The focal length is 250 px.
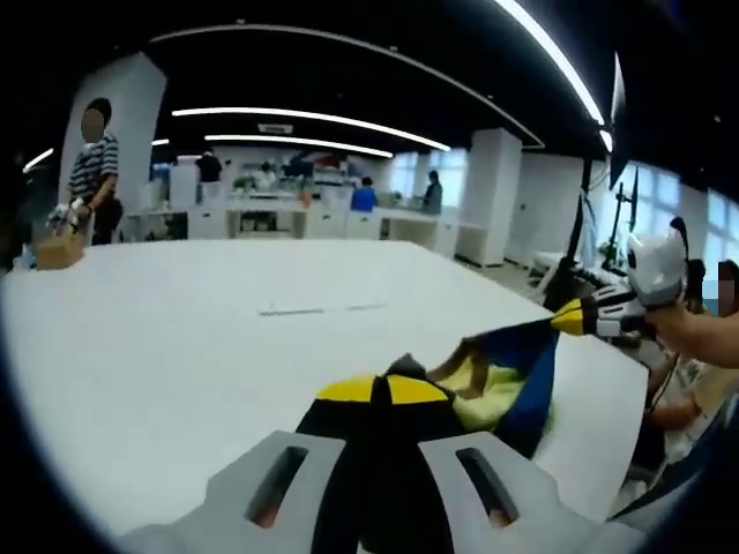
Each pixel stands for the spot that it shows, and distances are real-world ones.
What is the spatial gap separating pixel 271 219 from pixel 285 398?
14.853ft

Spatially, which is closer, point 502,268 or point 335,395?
point 335,395

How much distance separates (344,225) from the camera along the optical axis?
7.887 feet

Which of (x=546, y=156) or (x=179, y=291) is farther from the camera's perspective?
(x=546, y=156)

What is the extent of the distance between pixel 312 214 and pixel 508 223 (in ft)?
11.356

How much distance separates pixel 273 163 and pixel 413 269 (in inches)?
213.20

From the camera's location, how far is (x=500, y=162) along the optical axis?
347.9cm

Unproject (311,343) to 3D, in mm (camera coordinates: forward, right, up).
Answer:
(366, -108, -113)

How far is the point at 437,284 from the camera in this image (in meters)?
0.708

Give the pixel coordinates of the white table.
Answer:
(173,346)

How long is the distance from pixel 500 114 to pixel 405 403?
4.501m

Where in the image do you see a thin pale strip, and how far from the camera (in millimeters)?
(323,308), 485 millimeters

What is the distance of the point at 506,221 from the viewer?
3907 mm

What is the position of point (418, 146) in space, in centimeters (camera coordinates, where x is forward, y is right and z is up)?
(539.4, 95.6, 309.2)

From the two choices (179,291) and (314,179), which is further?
(314,179)

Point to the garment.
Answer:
[502, 387]

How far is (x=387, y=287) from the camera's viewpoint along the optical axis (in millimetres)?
634

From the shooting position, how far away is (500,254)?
13.428 feet

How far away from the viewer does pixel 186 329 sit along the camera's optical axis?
317 millimetres

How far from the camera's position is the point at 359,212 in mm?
2475
